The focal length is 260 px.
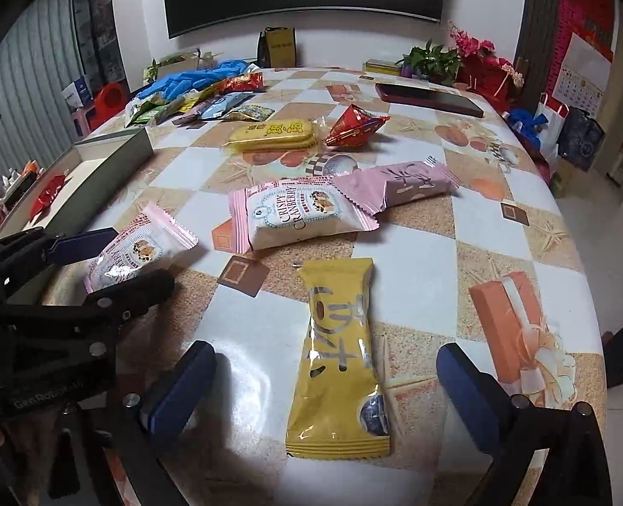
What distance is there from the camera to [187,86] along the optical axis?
368 millimetres

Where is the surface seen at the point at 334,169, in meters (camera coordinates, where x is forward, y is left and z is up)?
(0.196, -0.017, 0.065)

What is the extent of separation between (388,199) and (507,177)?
149 mm

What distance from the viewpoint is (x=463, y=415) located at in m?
0.070

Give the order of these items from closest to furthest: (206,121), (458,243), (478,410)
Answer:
(478,410) < (458,243) < (206,121)

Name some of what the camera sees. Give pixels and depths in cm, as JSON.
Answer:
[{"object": "table", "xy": [408, 250], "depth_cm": 14.4}, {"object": "yellow snack bar", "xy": [339, 361], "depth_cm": 9.5}, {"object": "checkered tablecloth", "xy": [515, 250], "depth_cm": 14.1}]

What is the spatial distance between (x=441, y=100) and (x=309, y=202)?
314 millimetres

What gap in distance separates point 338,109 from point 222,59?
6.024 feet

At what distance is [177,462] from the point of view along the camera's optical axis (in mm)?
77

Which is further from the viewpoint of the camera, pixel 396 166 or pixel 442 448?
pixel 396 166

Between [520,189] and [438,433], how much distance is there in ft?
0.717

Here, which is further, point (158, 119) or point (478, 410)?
point (158, 119)

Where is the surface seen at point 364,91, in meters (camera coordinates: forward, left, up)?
(0.333, -0.074, 0.238)

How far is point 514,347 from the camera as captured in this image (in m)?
0.101

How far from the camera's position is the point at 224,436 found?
87 millimetres

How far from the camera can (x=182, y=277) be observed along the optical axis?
0.455ft

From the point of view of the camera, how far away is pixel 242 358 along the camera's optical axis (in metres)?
0.110

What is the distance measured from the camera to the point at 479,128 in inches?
10.48
